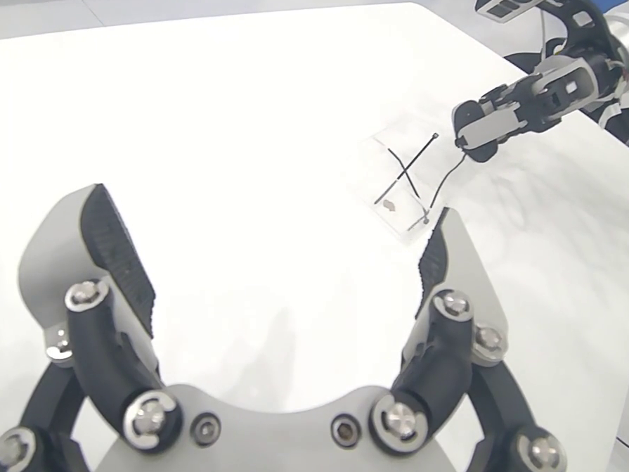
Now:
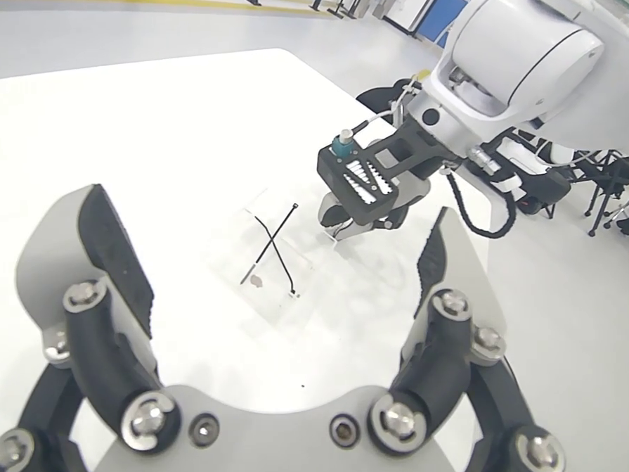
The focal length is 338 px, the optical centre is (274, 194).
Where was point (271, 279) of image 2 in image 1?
[405, 204]
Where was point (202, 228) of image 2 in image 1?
[336, 151]
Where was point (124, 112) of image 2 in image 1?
[265, 50]
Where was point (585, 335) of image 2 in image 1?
out of view
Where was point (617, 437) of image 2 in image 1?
out of view
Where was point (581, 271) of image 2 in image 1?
out of view
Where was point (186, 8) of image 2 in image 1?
out of view
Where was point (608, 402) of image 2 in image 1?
out of view
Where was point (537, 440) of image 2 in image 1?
on the gripper
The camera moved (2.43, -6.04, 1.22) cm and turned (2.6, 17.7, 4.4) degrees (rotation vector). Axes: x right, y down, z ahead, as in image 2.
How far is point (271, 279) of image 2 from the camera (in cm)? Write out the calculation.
Same point in image 1: (405, 204)
Lens distortion: small
With the camera's turn undone = (405, 204) rotated by (-2.6, -17.7, -4.4) degrees = (296, 213)
Disparity in y = 213 - 279 = -66 px
Pixels from centre = 213 - 194 = 19 px
Depth = (focal length · move down - pixels from centre · move ahead) / disparity = (338 · (-6.04) - 19 · 1.22) / (-66) = (-2041.52 - 23.18) / (-66) = -2064.7 / (-66) = 31.3 cm
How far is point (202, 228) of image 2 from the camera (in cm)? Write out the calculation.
Same point in image 1: (336, 151)
Lens distortion: small
With the camera's turn undone = (336, 151) rotated by (-2.6, -17.7, -4.4) degrees = (228, 166)
Disparity in y = 166 - 228 = -62 px
Pixels from centre = 166 - 194 = -28 px
Depth = (focal length · move down - pixels from centre · move ahead) / disparity = (338 · (-6.04) - (-28) · 1.22) / (-62) = (-2041.52 - (-34.16)) / (-62) = -2007.36 / (-62) = 32.4 cm
